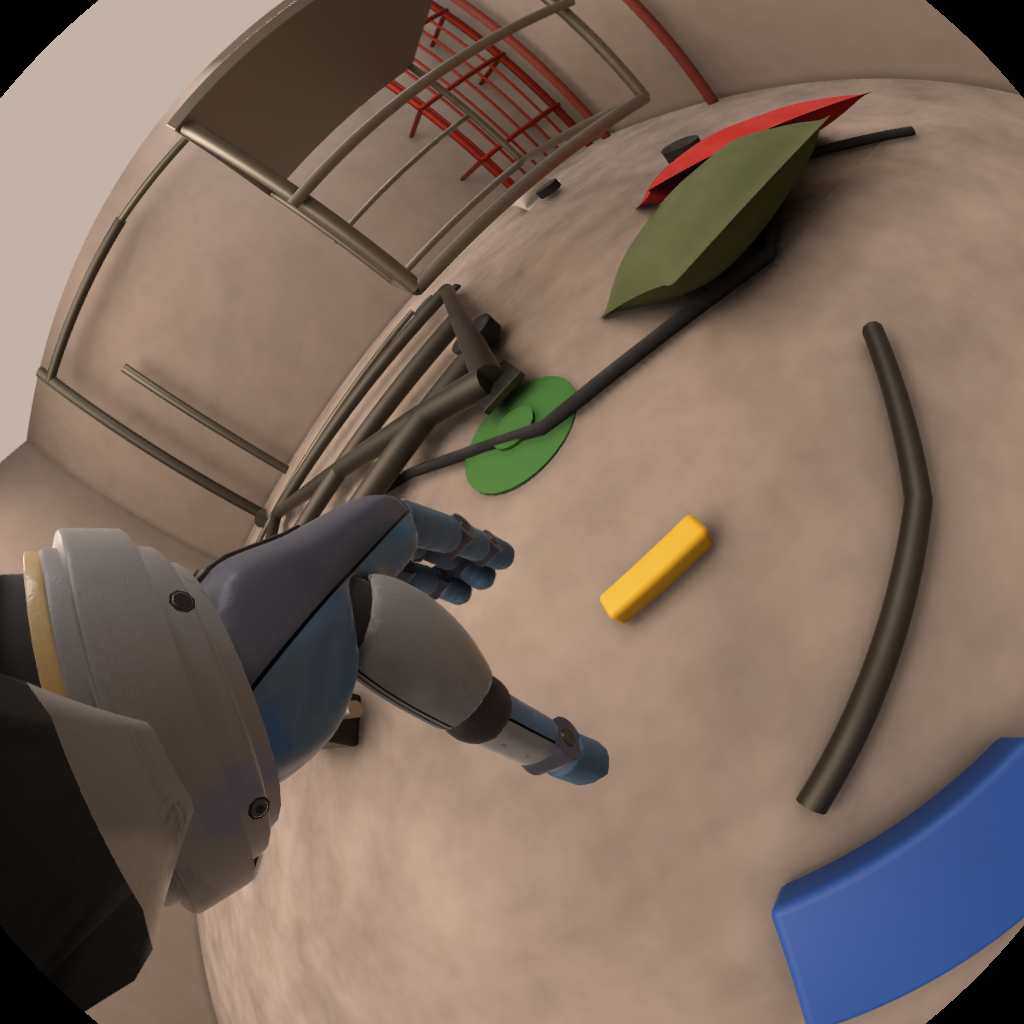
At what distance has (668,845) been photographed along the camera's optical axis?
0.204 meters

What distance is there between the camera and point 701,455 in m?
0.354

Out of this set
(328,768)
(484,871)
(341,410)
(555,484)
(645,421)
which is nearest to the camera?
(484,871)

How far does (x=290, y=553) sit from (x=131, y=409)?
11.816 ft

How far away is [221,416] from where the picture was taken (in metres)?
2.382

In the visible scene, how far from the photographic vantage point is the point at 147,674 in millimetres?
27

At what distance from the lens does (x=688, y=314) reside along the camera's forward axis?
0.429 meters

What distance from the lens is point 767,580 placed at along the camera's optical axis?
25.9 centimetres

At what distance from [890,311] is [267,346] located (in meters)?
3.085

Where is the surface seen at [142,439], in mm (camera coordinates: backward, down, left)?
(-1970, -530, 2699)

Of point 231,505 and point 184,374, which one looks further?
point 231,505

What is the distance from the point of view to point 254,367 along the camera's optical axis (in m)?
2.304

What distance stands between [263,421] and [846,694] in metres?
3.264

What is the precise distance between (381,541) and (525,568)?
0.367 metres

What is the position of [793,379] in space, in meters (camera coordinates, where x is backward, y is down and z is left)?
(-0.307, -0.131, -0.278)

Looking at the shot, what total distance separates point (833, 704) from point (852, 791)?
0.065m

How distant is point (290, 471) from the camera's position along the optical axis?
8.126ft

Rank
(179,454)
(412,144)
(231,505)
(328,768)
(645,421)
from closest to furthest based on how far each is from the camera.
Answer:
(645,421), (328,768), (412,144), (179,454), (231,505)

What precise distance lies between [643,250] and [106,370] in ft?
11.871

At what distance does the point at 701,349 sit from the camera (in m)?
0.412

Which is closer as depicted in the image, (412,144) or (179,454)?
(412,144)

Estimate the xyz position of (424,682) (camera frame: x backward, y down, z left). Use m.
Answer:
(-0.075, 0.035, 0.018)

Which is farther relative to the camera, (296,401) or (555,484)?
(296,401)
